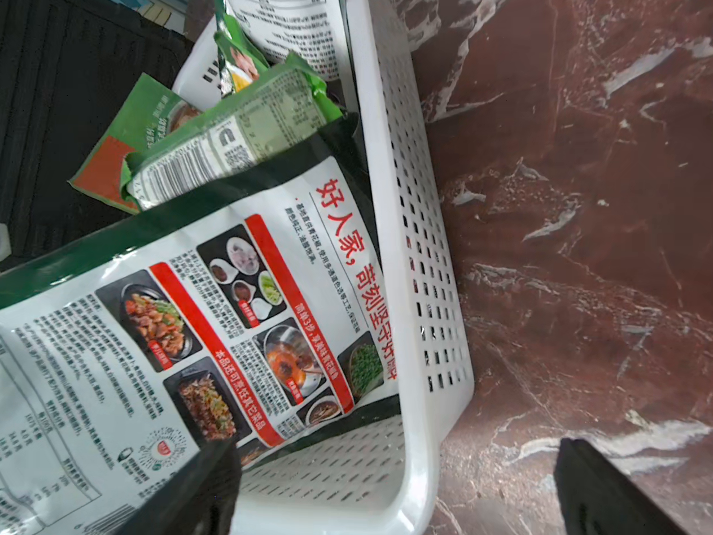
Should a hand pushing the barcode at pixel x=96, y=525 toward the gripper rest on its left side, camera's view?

Yes

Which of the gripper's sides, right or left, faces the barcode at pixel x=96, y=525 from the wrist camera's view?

Left

